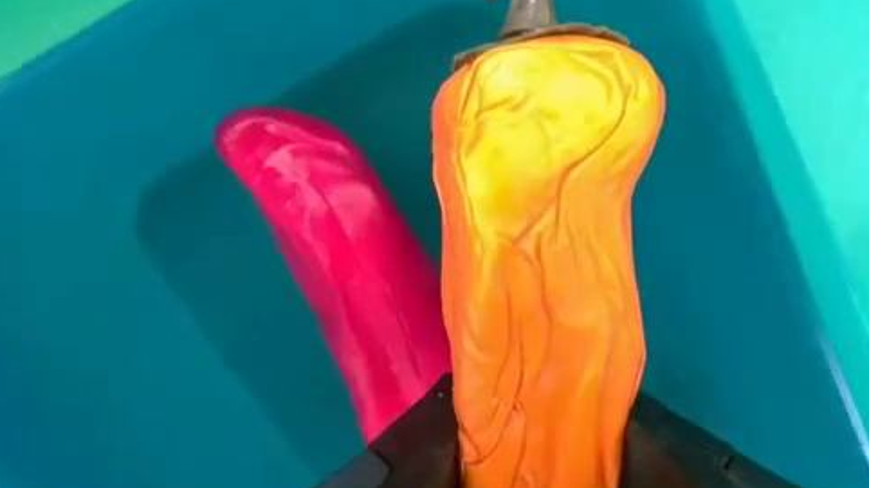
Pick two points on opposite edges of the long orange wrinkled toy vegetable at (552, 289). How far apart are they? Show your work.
Physical size: about 2.7 cm
Edge pixels: (442, 289), (635, 289)
Size in the image = 635 - 442 = 193 px
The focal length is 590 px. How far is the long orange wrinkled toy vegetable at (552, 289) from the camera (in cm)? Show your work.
Depth = focal length * physical size / size in the image = 590 * 2.7 / 193 = 8.3 cm
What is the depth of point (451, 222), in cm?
8.1
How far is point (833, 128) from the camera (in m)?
0.164
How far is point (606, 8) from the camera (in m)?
0.147
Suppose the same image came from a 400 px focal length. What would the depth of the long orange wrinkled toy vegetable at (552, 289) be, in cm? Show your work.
Depth = focal length * physical size / size in the image = 400 * 2.7 / 193 = 5.6 cm
